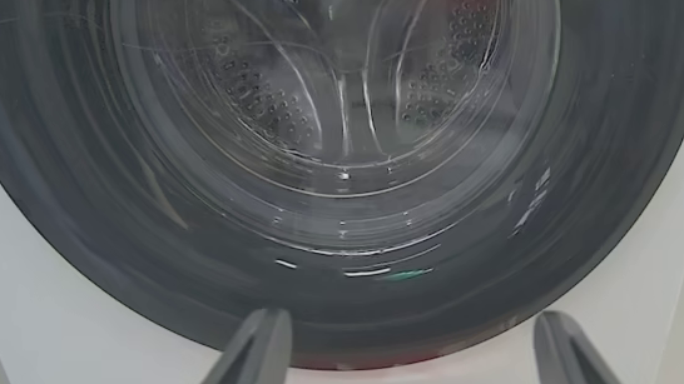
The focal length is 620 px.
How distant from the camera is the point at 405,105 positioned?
0.459 m

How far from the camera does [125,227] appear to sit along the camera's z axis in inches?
17.08

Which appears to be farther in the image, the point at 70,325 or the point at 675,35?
the point at 70,325

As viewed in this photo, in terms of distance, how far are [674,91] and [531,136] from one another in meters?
0.101

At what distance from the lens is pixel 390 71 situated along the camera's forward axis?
0.450m

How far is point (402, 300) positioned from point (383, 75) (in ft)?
0.546

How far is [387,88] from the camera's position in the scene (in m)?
0.454

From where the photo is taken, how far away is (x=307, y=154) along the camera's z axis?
47.7 cm

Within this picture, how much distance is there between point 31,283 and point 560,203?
0.392 m

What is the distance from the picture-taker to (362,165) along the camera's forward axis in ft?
1.570

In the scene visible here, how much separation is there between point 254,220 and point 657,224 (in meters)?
0.315

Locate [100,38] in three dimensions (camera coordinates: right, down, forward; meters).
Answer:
(-0.149, -0.096, 0.412)

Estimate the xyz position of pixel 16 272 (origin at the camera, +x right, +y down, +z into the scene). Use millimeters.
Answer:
(-236, 60, 478)

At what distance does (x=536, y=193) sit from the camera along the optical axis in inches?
16.86

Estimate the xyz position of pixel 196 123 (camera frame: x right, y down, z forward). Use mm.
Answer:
(-102, -48, 459)

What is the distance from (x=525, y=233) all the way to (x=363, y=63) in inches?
6.64

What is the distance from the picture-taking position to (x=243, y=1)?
16.93 inches

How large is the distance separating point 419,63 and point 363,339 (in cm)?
20.9

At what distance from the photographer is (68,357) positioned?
0.513 m
